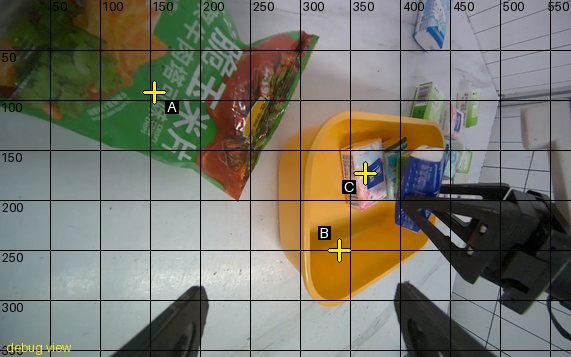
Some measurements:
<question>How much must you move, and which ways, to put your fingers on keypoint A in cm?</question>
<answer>Left 7 cm / up 8 cm / forward 5 cm.</answer>
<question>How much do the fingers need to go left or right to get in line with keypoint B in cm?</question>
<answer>Right 6 cm.</answer>
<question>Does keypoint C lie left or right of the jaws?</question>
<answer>Right.</answer>
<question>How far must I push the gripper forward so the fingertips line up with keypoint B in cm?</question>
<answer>About 13 cm.</answer>
